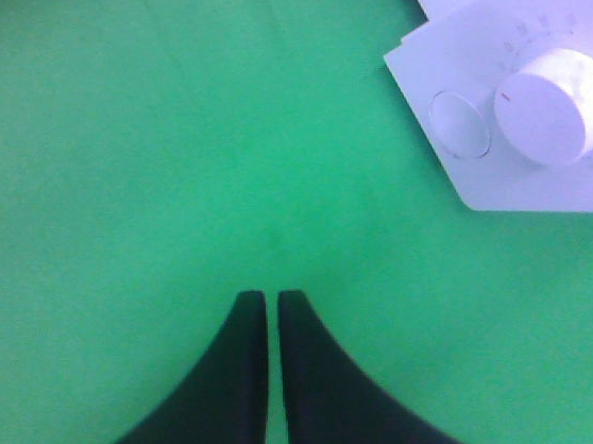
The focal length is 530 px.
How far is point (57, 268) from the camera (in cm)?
22.9
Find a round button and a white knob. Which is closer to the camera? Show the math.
Round button: pixel (459, 124), depth ≈ 23.3 cm
White knob: pixel (552, 102), depth ≈ 17.3 cm
Comparison: 17.3 < 23.3
Answer: white knob
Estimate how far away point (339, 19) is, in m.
0.27
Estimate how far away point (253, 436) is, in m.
0.06
